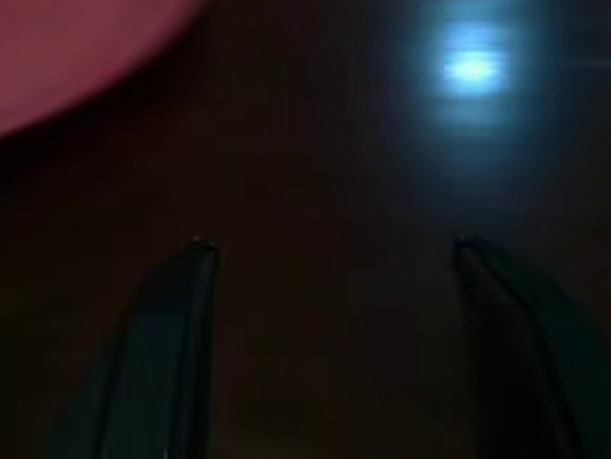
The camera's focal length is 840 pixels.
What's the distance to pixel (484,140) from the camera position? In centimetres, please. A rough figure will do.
I'd say 25 centimetres.

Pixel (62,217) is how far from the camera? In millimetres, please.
About 230 millimetres from the camera.

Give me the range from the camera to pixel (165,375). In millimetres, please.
79 millimetres or so.

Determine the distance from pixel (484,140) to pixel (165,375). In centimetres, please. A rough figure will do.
That's roughly 18 centimetres.

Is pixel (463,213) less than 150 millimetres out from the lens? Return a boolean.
false

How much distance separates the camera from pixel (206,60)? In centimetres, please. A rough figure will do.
I'd estimate 29 centimetres.

